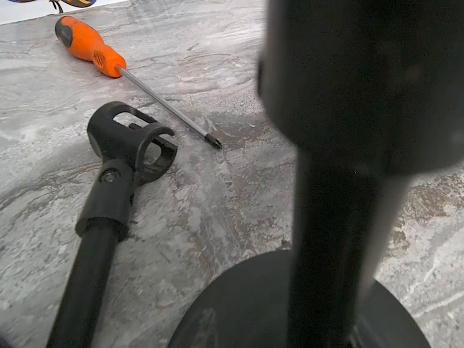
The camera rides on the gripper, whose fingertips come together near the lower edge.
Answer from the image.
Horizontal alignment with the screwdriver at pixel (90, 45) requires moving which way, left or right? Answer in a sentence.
To center on the screwdriver at pixel (90, 45), the arm must translate left.
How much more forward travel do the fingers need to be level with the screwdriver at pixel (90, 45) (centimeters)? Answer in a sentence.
Depth-wise, along the approach, the screwdriver at pixel (90, 45) lies in front of the fingers by 25.0 centimeters.
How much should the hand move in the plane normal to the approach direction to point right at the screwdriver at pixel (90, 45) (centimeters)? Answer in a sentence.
To line the gripper up with the screwdriver at pixel (90, 45) in its own frame, it should move 18.3 centimeters left and 4.0 centimeters up.
